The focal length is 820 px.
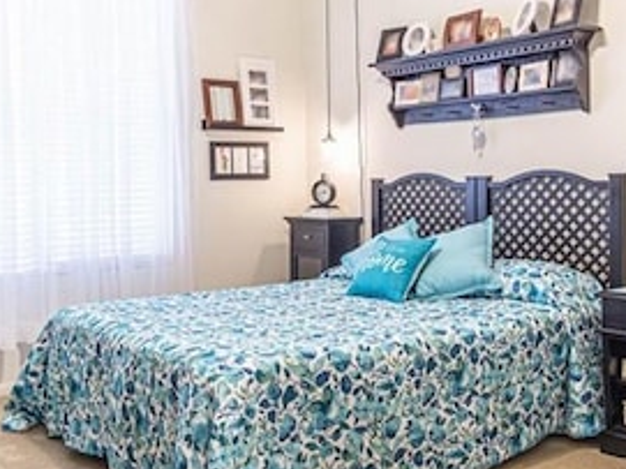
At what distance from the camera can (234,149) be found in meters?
5.26

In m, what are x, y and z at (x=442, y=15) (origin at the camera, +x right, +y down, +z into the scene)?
(0.74, -1.26, 4.65)

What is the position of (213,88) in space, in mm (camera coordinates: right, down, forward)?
(-633, -926, 5142)

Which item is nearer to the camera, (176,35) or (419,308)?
(419,308)

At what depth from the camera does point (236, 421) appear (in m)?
2.52

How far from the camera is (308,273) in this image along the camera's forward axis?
5.17m

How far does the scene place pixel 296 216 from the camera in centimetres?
532

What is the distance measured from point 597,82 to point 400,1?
1.44 m

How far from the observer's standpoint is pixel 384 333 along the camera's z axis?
10.0ft

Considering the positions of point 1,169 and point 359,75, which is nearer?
point 1,169

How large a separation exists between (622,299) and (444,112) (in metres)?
1.64

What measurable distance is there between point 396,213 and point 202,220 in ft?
4.00

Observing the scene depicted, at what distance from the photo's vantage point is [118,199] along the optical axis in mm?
4705

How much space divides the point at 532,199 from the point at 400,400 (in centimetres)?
169

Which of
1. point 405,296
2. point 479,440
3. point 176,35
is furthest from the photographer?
point 176,35

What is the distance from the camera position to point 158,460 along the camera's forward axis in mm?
2805

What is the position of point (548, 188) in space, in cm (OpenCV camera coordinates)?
(118, -24, 414)

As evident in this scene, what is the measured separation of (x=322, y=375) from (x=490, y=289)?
50.1 inches

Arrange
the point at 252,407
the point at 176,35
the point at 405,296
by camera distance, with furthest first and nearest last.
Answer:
the point at 176,35 > the point at 405,296 > the point at 252,407

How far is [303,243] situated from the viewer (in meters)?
5.12

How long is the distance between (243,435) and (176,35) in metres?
3.05

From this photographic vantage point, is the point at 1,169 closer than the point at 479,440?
No

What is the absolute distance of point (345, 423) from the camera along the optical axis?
2803 mm
